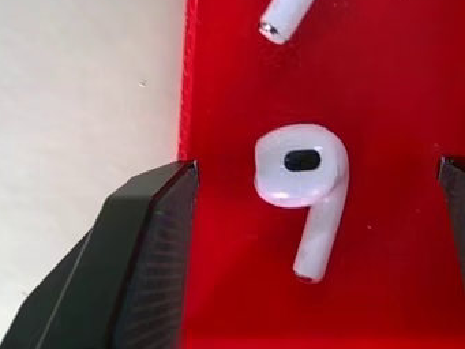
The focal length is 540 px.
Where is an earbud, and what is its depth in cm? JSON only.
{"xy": [303, 162], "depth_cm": 11.1}
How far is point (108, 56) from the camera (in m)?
0.125
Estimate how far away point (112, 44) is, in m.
0.124
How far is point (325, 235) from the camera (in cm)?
11.3
